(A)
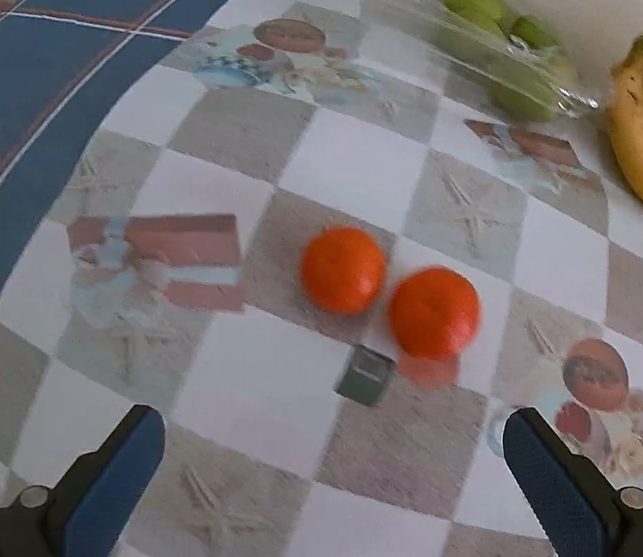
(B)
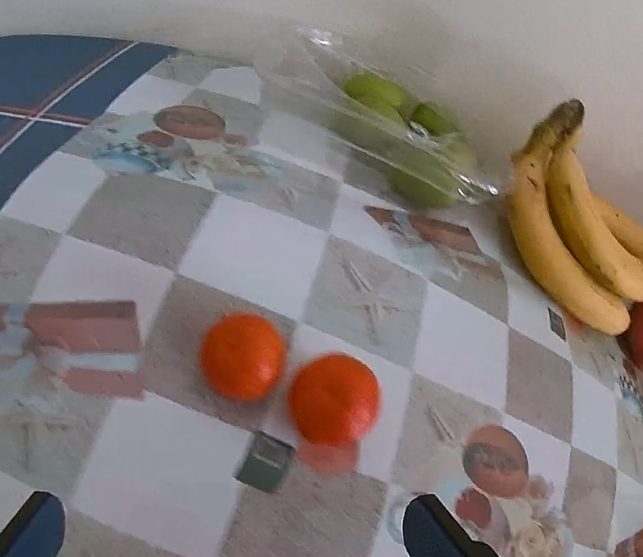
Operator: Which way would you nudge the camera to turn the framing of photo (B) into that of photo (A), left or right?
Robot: left
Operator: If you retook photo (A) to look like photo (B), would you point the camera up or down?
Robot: up
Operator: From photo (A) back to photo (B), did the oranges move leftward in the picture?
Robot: yes
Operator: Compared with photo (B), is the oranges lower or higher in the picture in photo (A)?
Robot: higher
